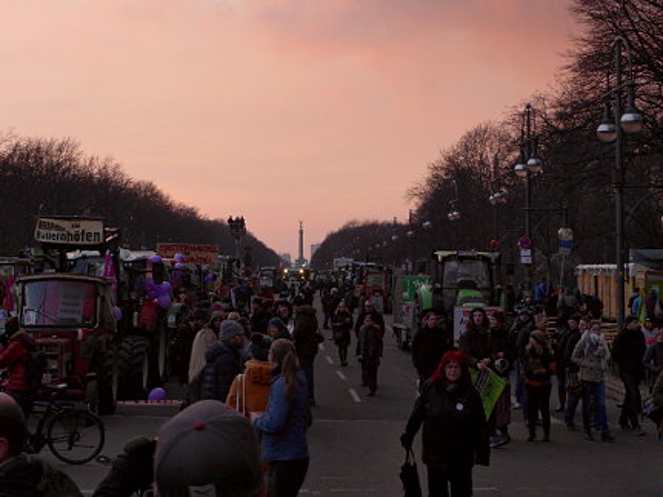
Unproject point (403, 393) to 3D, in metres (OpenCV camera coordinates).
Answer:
(1.52, 3.05, 26.77)

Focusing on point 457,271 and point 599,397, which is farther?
point 457,271

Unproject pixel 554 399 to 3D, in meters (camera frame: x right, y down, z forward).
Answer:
(4.46, 3.02, 25.66)

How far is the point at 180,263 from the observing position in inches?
1962

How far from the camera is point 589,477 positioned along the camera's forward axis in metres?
15.1

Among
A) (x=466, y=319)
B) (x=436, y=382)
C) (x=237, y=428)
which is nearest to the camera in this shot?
(x=237, y=428)

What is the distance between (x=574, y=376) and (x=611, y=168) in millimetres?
21529

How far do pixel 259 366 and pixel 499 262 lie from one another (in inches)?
1186

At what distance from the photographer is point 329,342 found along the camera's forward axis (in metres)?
49.6

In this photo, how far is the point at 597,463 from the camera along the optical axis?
16346mm

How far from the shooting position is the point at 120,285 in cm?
2536

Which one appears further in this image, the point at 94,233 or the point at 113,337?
the point at 94,233

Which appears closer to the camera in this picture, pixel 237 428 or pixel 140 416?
pixel 237 428

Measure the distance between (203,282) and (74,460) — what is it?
45.6m

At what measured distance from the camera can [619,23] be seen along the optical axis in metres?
40.1

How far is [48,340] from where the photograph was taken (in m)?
20.2

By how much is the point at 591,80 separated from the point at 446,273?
799cm

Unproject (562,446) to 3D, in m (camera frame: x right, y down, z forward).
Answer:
(3.26, 2.81, 18.14)

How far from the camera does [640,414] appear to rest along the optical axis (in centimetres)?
2145

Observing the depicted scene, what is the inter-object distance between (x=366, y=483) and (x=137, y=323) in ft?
41.1

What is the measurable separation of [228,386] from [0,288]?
3231cm

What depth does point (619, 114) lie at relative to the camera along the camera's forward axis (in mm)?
30492

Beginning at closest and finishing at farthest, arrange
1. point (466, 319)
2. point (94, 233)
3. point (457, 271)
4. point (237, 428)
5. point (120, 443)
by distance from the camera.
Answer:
point (237, 428) < point (120, 443) < point (466, 319) < point (94, 233) < point (457, 271)
